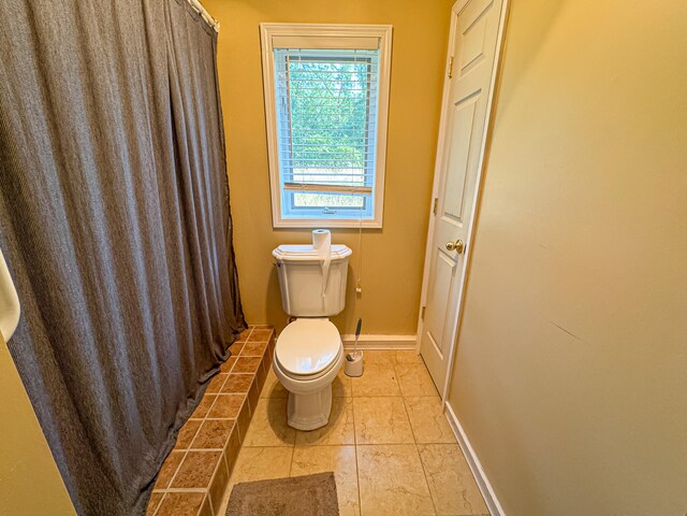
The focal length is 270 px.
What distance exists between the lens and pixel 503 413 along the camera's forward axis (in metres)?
0.99

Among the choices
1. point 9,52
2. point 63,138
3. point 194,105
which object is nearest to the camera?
point 9,52

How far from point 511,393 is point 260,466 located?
3.63ft

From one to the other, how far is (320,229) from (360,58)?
3.30 ft

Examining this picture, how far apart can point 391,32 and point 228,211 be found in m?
1.37

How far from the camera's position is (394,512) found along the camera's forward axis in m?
1.07

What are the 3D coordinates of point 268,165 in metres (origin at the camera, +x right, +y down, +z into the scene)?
(-0.46, -0.57, 1.68)

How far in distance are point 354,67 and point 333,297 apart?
1.35 meters

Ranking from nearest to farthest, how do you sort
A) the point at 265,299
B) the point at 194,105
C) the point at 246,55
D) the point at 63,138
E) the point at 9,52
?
the point at 9,52 → the point at 63,138 → the point at 194,105 → the point at 246,55 → the point at 265,299

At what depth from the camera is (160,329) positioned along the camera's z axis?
3.46ft

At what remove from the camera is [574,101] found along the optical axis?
0.71 metres

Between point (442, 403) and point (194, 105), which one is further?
point (442, 403)

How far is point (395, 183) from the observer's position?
67.6 inches

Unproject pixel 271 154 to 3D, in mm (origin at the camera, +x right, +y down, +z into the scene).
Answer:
(-442, -632, 1660)

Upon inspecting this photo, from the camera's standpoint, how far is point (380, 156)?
1663mm

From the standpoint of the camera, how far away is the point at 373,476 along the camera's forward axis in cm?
120

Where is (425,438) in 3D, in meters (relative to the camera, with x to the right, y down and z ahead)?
(0.41, 0.91, 1.37)

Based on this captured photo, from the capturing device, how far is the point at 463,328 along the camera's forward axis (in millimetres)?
1320

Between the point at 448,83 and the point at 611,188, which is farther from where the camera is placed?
the point at 448,83

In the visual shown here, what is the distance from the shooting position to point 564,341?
0.74 m

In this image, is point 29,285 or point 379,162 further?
point 379,162

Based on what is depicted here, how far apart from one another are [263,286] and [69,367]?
48.0 inches

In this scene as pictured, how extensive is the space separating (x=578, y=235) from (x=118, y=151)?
4.33 feet
